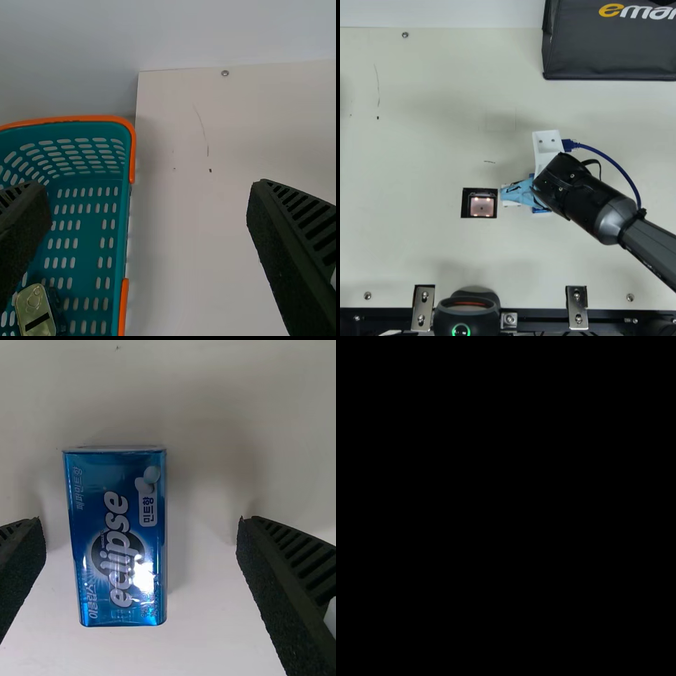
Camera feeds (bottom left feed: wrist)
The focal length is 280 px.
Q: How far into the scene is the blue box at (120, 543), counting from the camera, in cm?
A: 10.9 cm
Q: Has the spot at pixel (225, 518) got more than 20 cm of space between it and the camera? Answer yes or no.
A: No
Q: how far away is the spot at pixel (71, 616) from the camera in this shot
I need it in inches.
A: 5.5 in
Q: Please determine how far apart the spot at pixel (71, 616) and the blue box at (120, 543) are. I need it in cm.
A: 5.9 cm
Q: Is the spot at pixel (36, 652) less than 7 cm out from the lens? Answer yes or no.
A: No
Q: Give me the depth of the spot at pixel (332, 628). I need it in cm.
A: 6.0 cm
